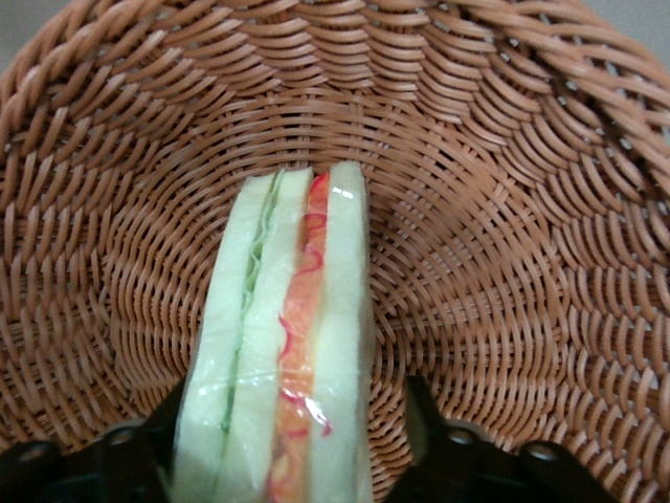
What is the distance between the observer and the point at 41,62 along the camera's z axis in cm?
13.1

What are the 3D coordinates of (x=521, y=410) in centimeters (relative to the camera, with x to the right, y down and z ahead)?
(8.1, 6.7, 17.8)

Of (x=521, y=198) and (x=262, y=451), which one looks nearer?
(x=262, y=451)

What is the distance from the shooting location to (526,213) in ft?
0.518

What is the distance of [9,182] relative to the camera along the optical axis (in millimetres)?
152

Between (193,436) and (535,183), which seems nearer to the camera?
(193,436)

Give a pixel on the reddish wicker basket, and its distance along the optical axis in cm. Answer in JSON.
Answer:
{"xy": [493, 262], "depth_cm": 16.3}

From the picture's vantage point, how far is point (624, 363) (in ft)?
0.490

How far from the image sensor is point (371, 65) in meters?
0.141

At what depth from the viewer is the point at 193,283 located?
0.617 ft

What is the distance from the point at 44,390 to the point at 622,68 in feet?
0.835

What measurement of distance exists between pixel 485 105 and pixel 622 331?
0.314ft

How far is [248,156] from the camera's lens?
17.1cm

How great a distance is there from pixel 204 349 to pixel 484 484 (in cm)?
8.2

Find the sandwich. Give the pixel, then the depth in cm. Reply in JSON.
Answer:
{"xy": [277, 346], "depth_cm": 11.0}

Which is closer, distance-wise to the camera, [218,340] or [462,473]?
[462,473]

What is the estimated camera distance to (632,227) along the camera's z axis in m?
0.128

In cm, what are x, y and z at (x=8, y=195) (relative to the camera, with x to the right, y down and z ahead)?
(-12.6, -2.4, 15.5)
